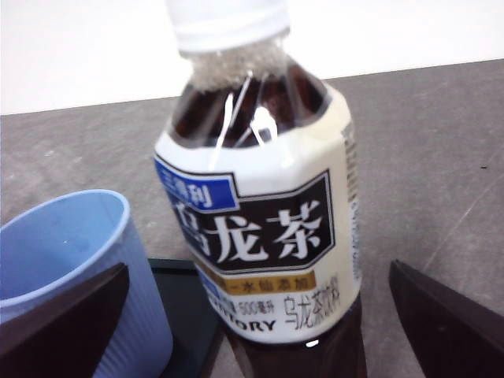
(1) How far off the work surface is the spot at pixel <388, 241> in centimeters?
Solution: 0.0
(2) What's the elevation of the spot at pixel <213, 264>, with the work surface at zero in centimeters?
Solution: 13.5
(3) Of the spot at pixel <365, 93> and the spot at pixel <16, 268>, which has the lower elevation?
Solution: spot at pixel <365, 93>
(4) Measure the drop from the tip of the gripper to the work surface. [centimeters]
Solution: 11.9
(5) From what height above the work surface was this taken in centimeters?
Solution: 21.3
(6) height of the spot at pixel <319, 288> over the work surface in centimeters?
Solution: 12.1
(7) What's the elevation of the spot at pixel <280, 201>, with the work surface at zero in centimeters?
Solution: 15.7
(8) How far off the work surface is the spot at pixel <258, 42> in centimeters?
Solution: 19.1
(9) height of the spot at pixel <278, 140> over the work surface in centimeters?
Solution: 17.1
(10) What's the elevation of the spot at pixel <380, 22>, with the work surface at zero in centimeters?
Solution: 7.7
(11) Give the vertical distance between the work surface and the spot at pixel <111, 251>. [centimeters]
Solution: 10.8
